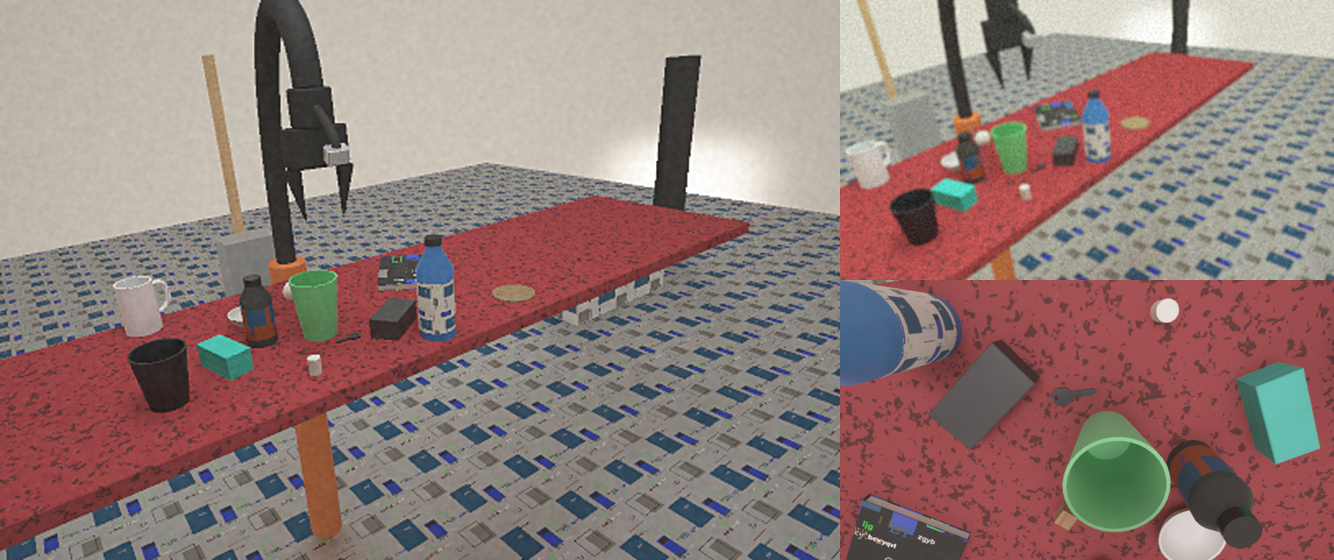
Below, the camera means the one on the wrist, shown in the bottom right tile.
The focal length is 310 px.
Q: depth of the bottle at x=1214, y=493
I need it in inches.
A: I'd estimate 10 in.
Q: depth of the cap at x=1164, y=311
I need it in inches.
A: I'd estimate 11 in.
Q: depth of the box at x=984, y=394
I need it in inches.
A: I'd estimate 11 in.
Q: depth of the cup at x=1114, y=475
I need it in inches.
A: I'd estimate 13 in.
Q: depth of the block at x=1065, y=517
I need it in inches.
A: I'd estimate 14 in.
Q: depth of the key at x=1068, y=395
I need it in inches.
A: I'd estimate 13 in.
